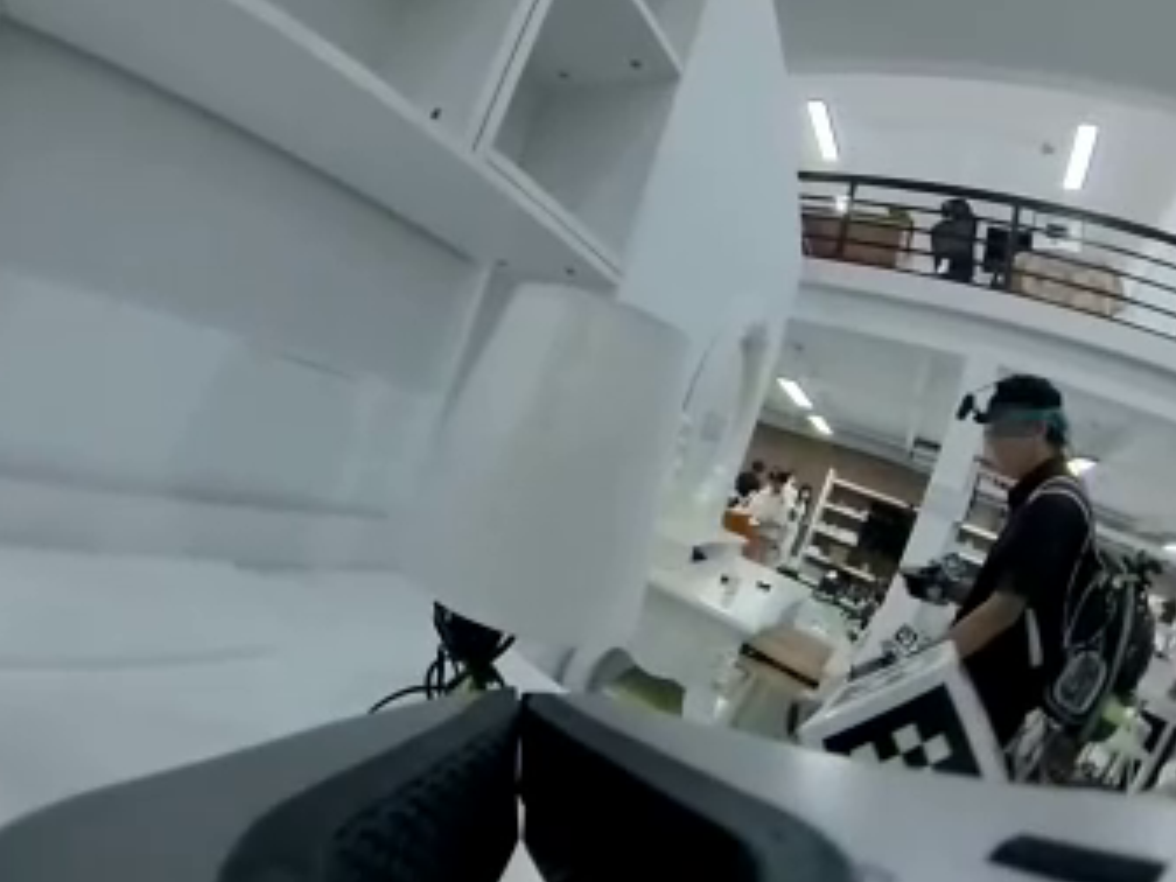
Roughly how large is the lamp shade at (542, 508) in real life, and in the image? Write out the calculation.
Actual size ≈ 17.2 cm
Endpoints: (500, 630), (616, 303)
Size in the image = √((616 - 500)² + (630 - 303)²) = 347 px
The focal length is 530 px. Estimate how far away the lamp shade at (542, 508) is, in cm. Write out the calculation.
Distance = focal length · actual size / size in the image = 530 · 17.2 / 347 = 26.3 cm
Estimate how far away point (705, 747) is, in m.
0.076
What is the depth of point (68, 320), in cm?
43.8
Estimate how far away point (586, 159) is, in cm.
72.2
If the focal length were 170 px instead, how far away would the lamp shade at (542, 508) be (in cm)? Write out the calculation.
Distance = focal length · actual size / size in the image = 170 · 17.2 / 347 = 8.4 cm
